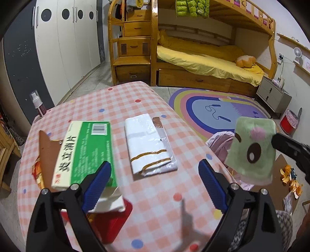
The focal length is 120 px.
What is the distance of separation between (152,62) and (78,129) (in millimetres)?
1157

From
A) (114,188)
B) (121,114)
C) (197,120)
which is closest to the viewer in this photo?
(114,188)

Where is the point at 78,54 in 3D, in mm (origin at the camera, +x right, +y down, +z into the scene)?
(-1068, -1082, 1154)

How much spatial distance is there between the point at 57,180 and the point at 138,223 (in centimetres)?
11.4

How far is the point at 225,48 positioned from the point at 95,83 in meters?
2.61

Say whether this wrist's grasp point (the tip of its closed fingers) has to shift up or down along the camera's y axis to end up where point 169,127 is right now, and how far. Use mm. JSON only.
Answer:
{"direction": "up", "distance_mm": 42}

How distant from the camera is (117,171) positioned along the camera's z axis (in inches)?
6.85

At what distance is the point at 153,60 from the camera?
106.5 centimetres

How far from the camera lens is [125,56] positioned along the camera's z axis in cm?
129.5

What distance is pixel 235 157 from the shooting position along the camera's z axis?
0.446ft

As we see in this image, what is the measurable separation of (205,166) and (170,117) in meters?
0.19

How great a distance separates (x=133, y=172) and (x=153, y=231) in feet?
0.31

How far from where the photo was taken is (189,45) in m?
1.71

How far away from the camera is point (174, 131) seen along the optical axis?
237mm

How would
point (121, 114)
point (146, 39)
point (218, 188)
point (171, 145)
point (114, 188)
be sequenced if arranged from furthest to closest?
point (146, 39)
point (121, 114)
point (171, 145)
point (114, 188)
point (218, 188)

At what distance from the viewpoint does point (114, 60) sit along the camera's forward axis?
1097 mm

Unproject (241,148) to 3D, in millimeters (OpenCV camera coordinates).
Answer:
(118, 25, 130)

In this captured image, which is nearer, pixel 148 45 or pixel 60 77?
pixel 60 77

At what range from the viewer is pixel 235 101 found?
1.18m

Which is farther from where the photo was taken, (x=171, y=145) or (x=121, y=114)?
(x=121, y=114)

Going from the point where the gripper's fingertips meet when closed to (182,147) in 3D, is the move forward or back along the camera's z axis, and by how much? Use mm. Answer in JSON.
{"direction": "forward", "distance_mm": 79}

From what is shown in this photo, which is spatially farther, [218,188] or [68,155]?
[68,155]

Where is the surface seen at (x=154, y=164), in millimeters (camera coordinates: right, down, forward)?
(0, 48, 172)

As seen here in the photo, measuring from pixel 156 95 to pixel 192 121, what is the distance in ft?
2.02

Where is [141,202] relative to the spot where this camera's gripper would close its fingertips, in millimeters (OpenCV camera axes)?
(-18, 63, 12)

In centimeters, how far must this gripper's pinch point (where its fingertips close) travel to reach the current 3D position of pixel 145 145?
6.7

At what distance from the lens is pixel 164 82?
124.4 centimetres
